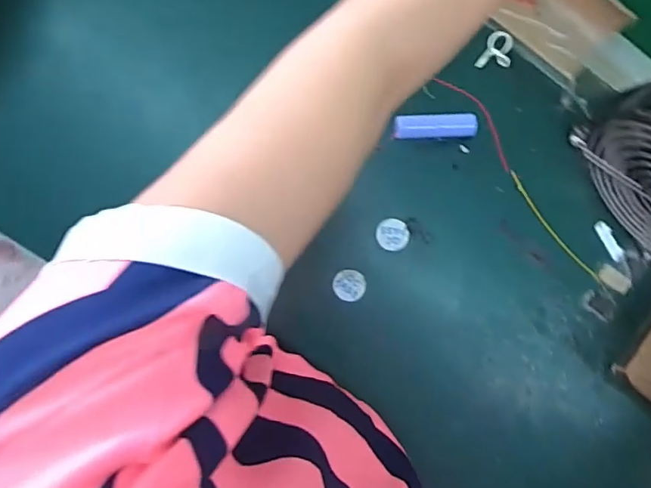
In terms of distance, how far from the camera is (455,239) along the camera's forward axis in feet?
1.53

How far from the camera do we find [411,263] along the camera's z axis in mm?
469

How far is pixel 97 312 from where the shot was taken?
17.7cm

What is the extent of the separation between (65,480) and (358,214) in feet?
1.11

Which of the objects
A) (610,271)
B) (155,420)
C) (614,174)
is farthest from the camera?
(610,271)

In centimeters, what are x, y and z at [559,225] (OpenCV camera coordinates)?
(21.2, -1.7, 46.7)

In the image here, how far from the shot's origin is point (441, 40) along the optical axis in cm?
31.4

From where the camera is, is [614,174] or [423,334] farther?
[423,334]

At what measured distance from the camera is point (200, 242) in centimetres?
20.5

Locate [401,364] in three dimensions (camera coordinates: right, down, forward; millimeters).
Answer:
(68, 109, 472)

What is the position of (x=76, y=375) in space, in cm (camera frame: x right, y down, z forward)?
(-7.7, 4.1, 16.8)

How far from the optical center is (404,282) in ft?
1.54

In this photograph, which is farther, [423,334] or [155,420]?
[423,334]

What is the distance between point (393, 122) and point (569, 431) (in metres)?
0.33

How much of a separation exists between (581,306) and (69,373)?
0.44 meters

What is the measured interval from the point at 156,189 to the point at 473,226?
312mm

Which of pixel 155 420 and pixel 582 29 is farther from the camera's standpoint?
pixel 582 29

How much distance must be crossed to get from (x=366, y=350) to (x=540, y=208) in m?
0.20

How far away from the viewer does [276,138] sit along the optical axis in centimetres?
24.6

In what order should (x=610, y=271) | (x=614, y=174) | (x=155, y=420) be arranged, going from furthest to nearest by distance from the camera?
(x=610, y=271) → (x=614, y=174) → (x=155, y=420)

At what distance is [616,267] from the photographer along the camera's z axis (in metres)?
0.47

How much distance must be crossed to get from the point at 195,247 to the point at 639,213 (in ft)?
1.24

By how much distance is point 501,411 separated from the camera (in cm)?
47.7
